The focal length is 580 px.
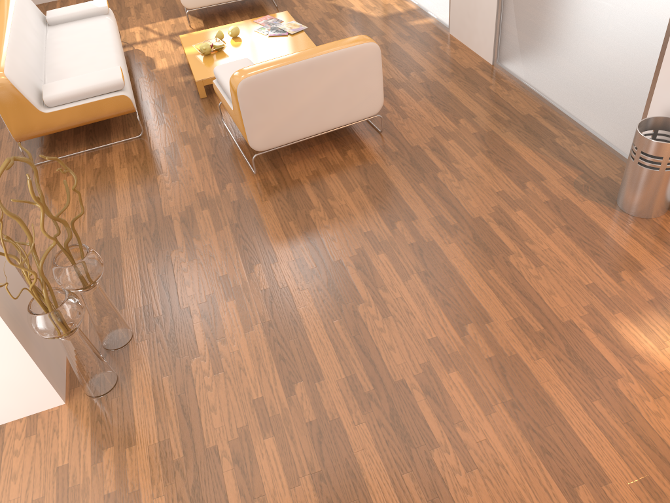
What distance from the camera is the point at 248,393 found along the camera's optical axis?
2.45 m

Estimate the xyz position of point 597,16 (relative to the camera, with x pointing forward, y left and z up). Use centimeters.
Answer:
(323, -146, 131)

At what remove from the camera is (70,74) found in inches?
166

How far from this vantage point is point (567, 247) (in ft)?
9.49

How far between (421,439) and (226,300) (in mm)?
1186

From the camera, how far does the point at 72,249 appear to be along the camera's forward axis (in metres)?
2.47

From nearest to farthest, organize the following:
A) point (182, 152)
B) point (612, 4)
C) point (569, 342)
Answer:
point (569, 342) → point (612, 4) → point (182, 152)

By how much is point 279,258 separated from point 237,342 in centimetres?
57

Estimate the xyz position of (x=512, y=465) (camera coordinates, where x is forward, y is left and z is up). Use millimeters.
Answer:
(2101, -643, -776)

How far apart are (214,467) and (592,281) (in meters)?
1.86

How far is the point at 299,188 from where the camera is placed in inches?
138

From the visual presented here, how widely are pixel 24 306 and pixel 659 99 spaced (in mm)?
3152

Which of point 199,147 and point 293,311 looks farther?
point 199,147

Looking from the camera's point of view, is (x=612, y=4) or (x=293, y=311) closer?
(x=293, y=311)

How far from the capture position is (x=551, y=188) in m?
3.25

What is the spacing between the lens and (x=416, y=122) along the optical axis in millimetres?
3921

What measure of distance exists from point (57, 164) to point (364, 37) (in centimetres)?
227

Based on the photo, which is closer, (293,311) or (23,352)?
(23,352)

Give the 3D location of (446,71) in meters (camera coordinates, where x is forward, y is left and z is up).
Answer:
(4.42, -0.85, 1.37)

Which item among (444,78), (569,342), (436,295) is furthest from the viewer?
(444,78)

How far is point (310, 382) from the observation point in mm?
2459

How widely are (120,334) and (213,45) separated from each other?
2919mm

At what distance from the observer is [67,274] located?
92.5 inches
